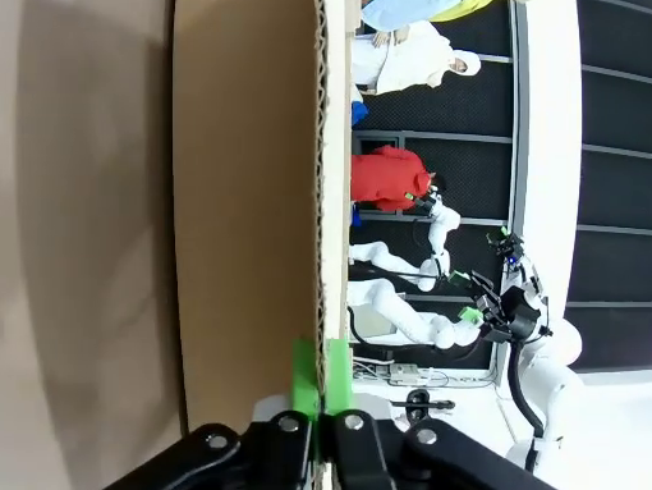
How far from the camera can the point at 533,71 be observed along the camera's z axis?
3996 millimetres

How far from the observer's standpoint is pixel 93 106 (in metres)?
0.170

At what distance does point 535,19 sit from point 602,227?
7.380 feet

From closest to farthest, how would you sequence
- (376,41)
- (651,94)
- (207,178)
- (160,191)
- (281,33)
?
(281,33) < (207,178) < (160,191) < (376,41) < (651,94)

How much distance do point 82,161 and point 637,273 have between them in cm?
559.5

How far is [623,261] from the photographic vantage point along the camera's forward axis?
14.442 ft

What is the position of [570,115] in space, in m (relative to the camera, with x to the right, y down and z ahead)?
(2.455, -1.278, 4.066)

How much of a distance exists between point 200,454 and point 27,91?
0.128 m

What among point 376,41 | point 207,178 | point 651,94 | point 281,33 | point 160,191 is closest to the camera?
point 281,33

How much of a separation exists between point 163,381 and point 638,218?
5.387 meters

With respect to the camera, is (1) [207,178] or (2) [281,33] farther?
(1) [207,178]

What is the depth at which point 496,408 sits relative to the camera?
455.3 cm

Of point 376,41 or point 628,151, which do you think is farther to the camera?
point 628,151

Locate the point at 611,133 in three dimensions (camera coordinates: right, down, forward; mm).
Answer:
(3026, -1161, 4151)

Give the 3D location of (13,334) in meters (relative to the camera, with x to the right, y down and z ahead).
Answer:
(-0.105, 0.030, 0.129)

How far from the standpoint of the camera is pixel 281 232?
214 millimetres

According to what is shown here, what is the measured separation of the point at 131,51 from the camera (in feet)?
0.633

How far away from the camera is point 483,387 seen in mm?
4932

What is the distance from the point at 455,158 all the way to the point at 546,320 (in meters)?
3.778

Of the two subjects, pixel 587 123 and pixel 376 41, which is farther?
pixel 587 123

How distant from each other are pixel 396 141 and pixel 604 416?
12.245ft

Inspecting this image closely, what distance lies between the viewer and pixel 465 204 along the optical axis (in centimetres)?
441.8

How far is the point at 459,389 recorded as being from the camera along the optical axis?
495.0 cm
